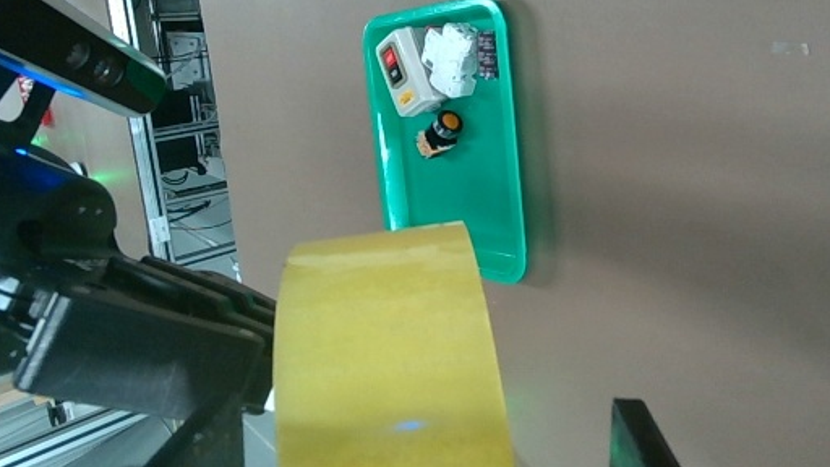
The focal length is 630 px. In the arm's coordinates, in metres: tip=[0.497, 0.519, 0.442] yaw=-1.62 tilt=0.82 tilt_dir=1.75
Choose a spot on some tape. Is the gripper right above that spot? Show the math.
Tape: at (391, 409)
Where the gripper would land: (432, 412)
Error right in the picture: about 0.000 m
Error up in the picture: about 0.008 m
Picture right, in the arm's axes = (cos(yaw), sin(yaw)) = (cos(-1.62), sin(-1.62)) = (-0.049, -0.999)
Picture up, in the arm's axes = (-sin(yaw), cos(yaw)) = (0.999, -0.049)
Move = error right * picture right + error up * picture up = 0.000 * (-0.049, -0.999) + 0.008 * (0.999, -0.049) = (0.008, 0.000) m
New position = tip + move = (0.497, 0.519) + (0.008, 0.000) = (0.505, 0.519) m
Length of the move = sqrt(0.008^2 + 0.000^2) = 0.008 m
Lined up (within 0.02 m)? 0.008 < 0.02, so yes
